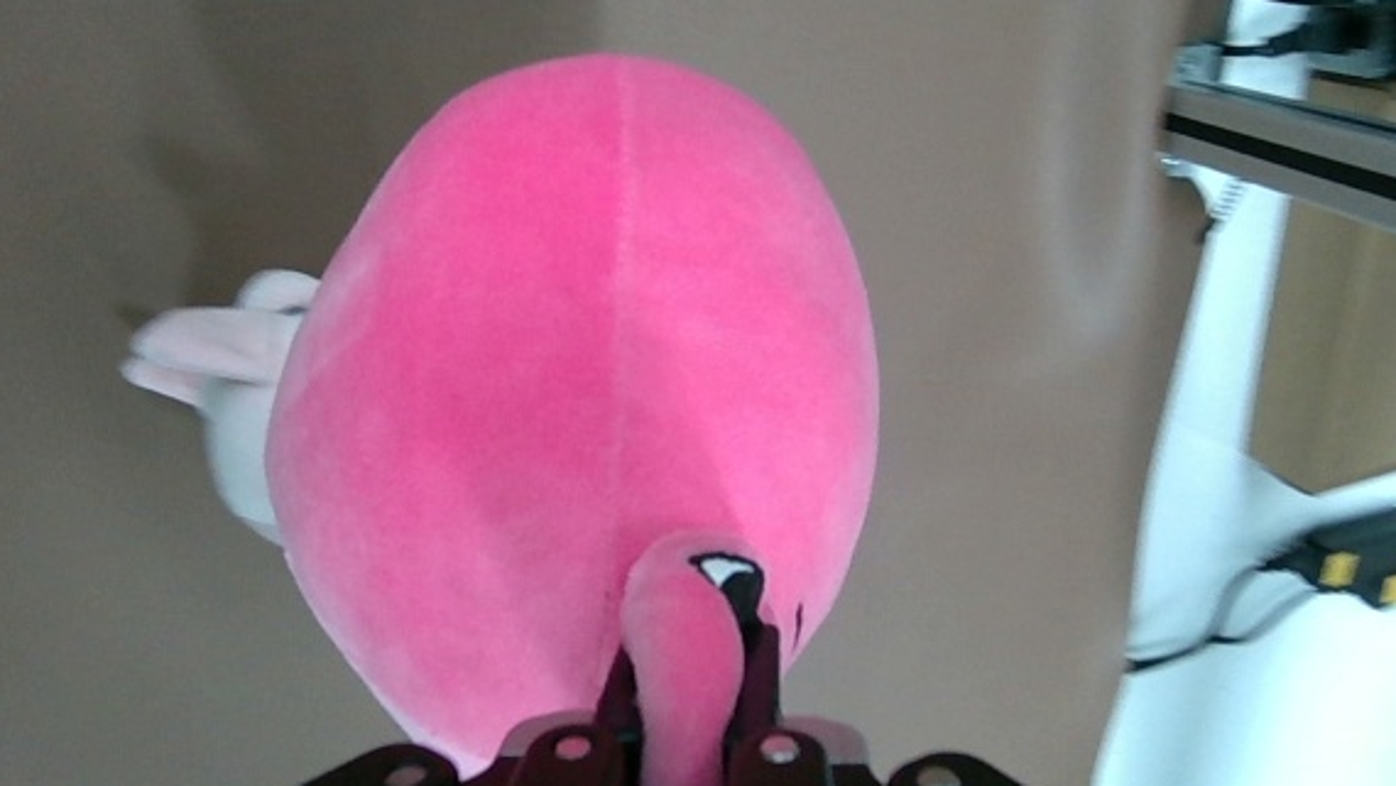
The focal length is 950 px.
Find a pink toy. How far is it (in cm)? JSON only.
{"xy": [576, 373], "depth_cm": 17.2}
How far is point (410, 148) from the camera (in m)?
0.21
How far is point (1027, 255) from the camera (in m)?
0.59
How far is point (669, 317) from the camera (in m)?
0.18
